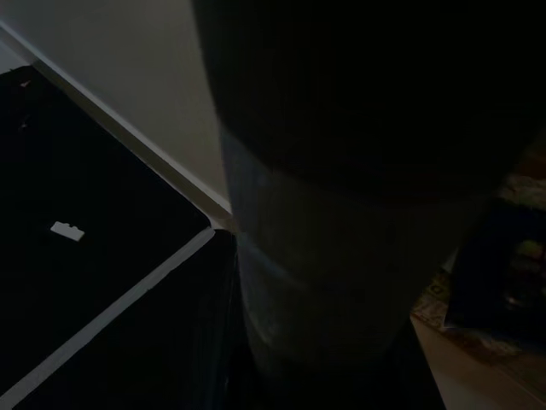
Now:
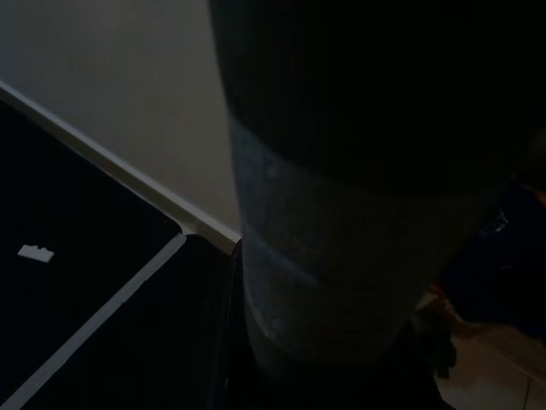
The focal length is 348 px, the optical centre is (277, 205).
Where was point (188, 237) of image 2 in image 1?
[216, 231]
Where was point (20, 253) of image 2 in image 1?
[52, 229]
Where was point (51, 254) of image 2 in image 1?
[82, 233]
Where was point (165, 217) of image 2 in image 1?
[194, 208]
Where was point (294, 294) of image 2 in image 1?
on the gripper
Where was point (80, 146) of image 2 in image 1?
[118, 130]
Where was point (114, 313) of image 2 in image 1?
[137, 298]
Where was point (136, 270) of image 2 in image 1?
[162, 258]
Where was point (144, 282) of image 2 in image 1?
[169, 271]
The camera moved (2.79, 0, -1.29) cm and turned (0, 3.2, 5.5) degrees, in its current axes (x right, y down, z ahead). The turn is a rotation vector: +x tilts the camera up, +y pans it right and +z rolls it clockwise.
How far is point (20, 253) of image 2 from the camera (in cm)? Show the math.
Same point in image 1: (52, 229)
Lens distortion: small
Without the rotation = (52, 229) rotated by (0, -3.2, -5.5) degrees = (27, 253)
Parallax in x = 27 - 20 = 7 px, too small to triangulate
Depth ≈ 78.1 cm
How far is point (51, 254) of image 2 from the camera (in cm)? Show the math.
Same point in image 1: (82, 233)
Lens distortion: small
Without the rotation = (82, 233) rotated by (0, -3.2, -5.5) degrees = (59, 254)
Parallax in x = 59 - 51 = 8 px, too small to triangulate
Depth ≈ 78.6 cm
